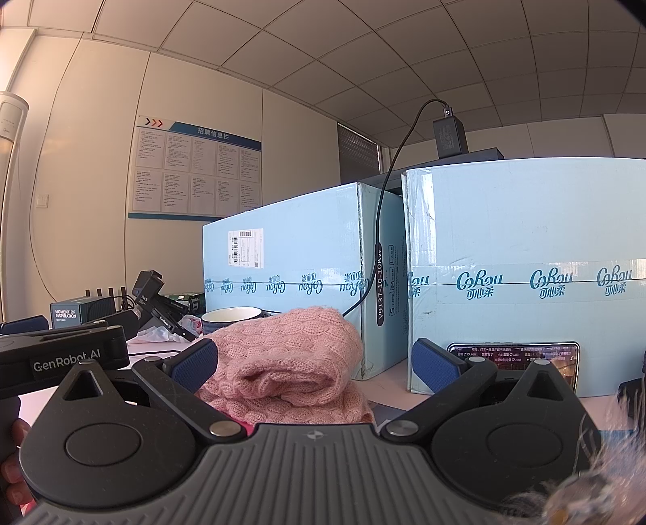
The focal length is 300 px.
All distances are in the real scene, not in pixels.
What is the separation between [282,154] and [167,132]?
3.879 feet

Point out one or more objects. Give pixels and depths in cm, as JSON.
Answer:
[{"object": "phone", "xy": [512, 355], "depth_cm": 26.5}]

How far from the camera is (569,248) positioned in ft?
0.780

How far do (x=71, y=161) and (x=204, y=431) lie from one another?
86.75 inches

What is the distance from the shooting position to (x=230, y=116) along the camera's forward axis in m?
2.352

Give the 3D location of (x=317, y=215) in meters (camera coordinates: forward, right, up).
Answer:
(0.450, 0.007, 0.080)

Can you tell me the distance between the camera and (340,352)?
0.277 meters

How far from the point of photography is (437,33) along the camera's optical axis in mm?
1687

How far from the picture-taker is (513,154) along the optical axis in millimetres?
3076

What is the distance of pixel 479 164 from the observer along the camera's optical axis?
0.292m

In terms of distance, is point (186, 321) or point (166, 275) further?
point (166, 275)

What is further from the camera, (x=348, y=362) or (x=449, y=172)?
(x=449, y=172)

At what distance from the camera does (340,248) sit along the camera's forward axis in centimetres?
42.0

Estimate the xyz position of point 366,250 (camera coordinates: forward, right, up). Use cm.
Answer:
(39.9, 7.3, 2.4)

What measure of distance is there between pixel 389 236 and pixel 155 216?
193.8 centimetres

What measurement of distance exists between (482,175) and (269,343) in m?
0.306

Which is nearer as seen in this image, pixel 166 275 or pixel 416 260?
pixel 416 260

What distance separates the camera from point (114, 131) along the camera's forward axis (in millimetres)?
1631
